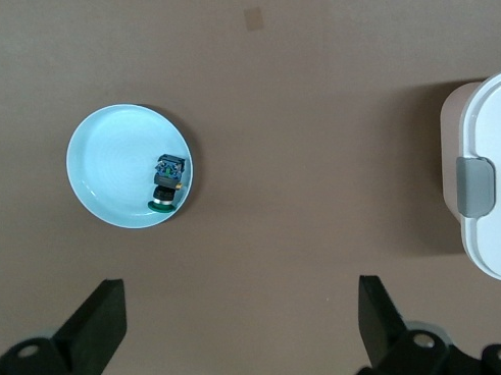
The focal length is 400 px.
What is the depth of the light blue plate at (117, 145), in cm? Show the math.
Actual size ≈ 18.4 cm
Edge pixels: (87, 208), (171, 124)
Size in the image = √((171 - 87)² + (208 - 124)²) = 119 px
Distance = focal length × actual size / size in the image = 400 × 18.4 / 119 = 61.8 cm
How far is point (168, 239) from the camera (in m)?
0.608
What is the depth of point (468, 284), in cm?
59.6
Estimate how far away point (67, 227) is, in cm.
61.3
